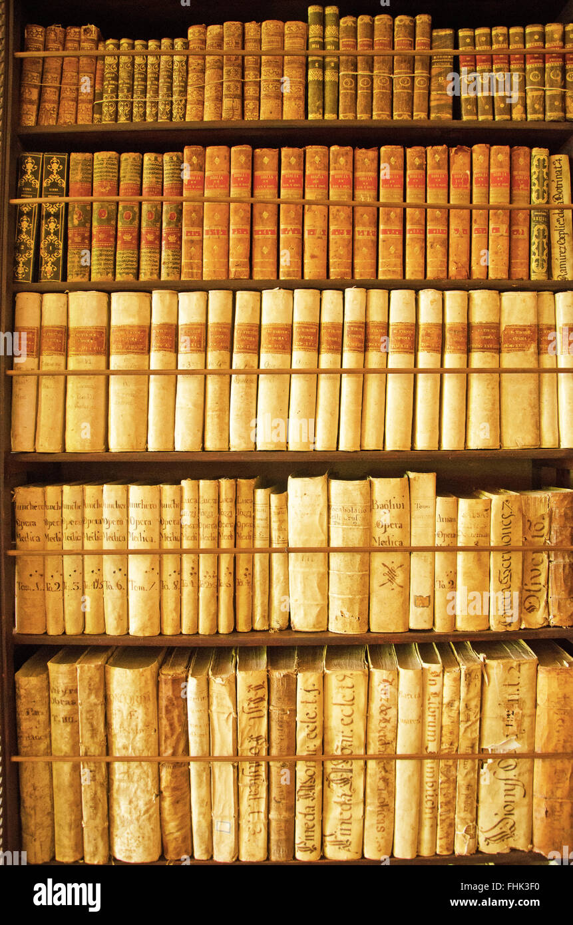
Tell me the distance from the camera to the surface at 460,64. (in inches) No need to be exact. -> 39 inches
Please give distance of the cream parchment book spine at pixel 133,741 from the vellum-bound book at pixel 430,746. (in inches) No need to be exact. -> 19 inches
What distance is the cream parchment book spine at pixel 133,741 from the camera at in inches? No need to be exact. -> 39 inches
